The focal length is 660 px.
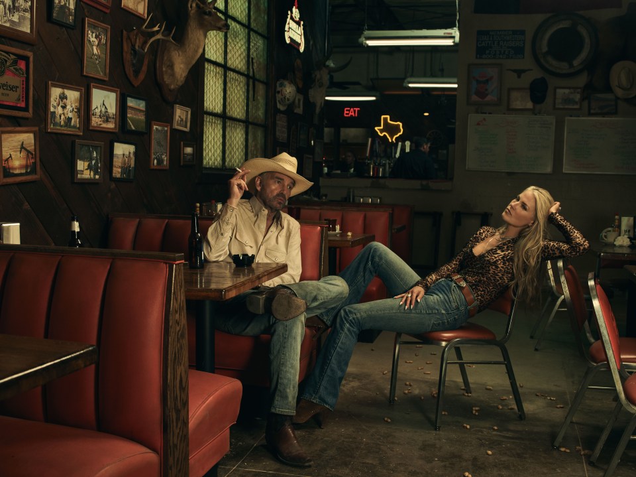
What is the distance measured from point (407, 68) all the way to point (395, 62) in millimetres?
333

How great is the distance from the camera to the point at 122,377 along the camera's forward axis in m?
1.86

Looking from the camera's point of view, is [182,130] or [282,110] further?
[282,110]

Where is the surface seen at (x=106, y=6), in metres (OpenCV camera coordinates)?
(-1.25, -1.37, 3.90)

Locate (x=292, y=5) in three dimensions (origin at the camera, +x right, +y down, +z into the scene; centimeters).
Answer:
(-28, -258, 737)

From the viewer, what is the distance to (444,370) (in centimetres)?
330

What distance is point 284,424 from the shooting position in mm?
2891

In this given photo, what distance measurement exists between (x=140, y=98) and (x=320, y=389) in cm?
233

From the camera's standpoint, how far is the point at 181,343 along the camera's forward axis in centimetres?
192

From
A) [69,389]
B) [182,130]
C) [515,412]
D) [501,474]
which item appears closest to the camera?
[69,389]

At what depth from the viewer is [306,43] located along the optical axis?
26.7 ft

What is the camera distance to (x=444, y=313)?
3.33 m

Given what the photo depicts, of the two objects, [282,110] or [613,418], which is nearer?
[613,418]

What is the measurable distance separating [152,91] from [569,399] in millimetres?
3299

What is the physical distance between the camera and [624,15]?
7.84 metres

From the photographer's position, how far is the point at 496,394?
3881 millimetres

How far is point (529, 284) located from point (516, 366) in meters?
1.40

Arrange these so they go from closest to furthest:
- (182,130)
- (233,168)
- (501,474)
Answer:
(501,474) → (182,130) → (233,168)

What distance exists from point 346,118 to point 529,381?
1283cm

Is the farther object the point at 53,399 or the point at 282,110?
the point at 282,110

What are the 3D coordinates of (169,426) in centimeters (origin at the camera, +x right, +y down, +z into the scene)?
(-42, 53, 186)

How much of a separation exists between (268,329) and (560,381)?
2127 mm

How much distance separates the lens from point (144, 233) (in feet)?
12.7
